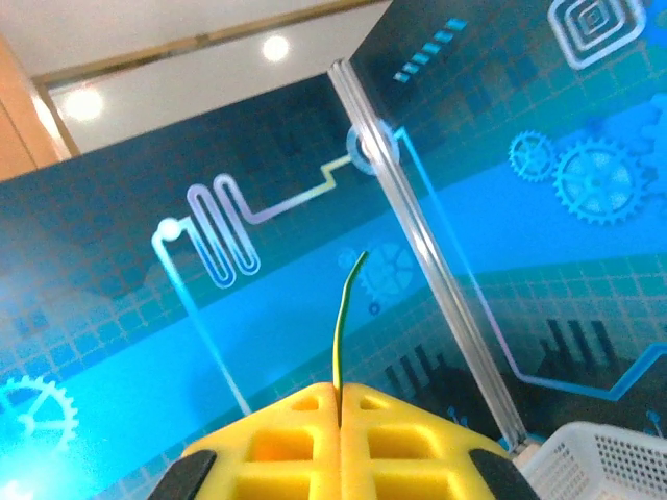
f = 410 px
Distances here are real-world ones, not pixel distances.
The spot at <224, 43> lies at a distance from the spot at <575, 429> of about 2.750 metres.
For the spot at <365, 143> versus the spot at <575, 429>, the deeper object is the spot at <365, 143>.
Depth-wise, of the spot at <102, 343> and the spot at <224, 43>, the nearer is the spot at <102, 343>.
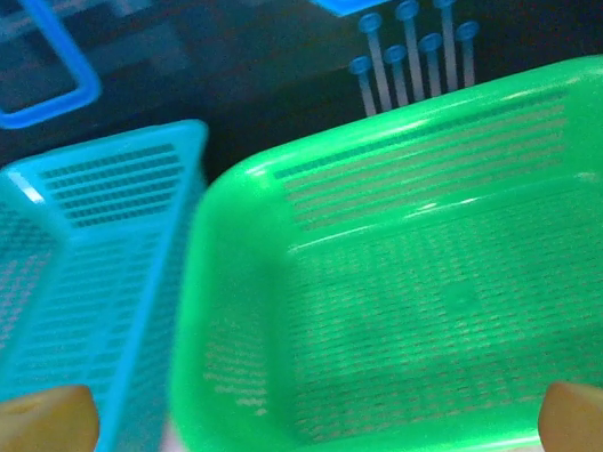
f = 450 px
The spot at <279, 196> lies at a distance from the spot at <185, 211> of about 0.082 metres.
For the spot at <89, 282> versus the spot at <279, 196>, the deeper object is the spot at <89, 282>.
Depth-wise, of the spot at <499, 389> and the spot at <200, 196>, the nearer is the spot at <499, 389>.
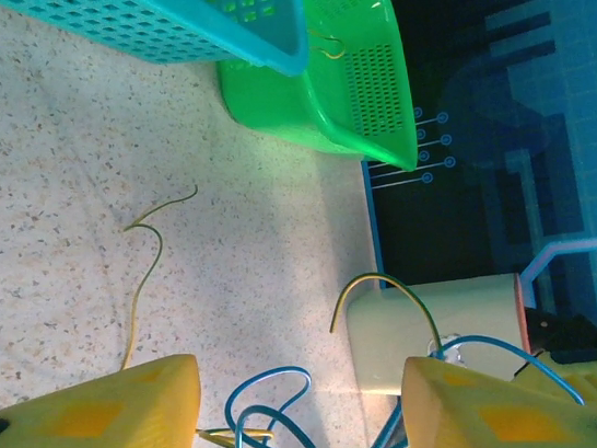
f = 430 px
The spot at <61, 30> lies at a distance from the spot at <562, 348> of about 0.309 metres.
For the spot at <562, 348> versus the spot at <505, 276>, the deeper object is the spot at <505, 276>.
Depth-wise, of the spot at <47, 239> and the spot at <296, 395>, the nearer is the spot at <47, 239>.
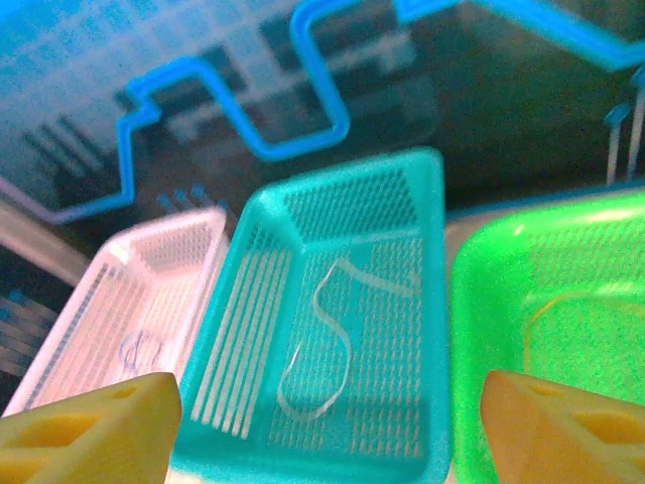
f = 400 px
The spot at <388, 273> lies at a distance from the spot at <10, 254> of about 0.705 metres.
For the spot at <276, 195> versus the spot at <10, 254>, the deeper object is the spot at <10, 254>.
Depth-wise, of the spot at <152, 353> and the spot at <488, 234>, the nearer is the spot at <488, 234>.
